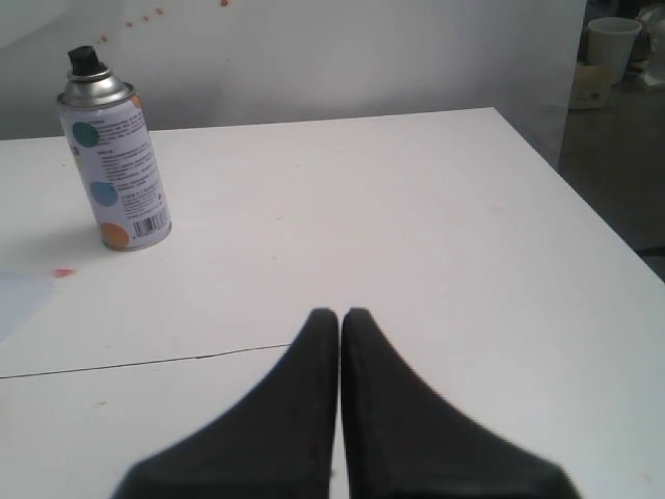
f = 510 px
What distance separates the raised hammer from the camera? This photo doesn't show any raised hammer.
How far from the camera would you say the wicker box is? There isn't a wicker box in this view.
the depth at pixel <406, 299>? Looks like 39.5 centimetres.
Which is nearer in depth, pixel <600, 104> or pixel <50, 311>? Should be pixel <50, 311>.
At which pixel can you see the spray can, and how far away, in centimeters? <113, 169>, 41.2 centimetres
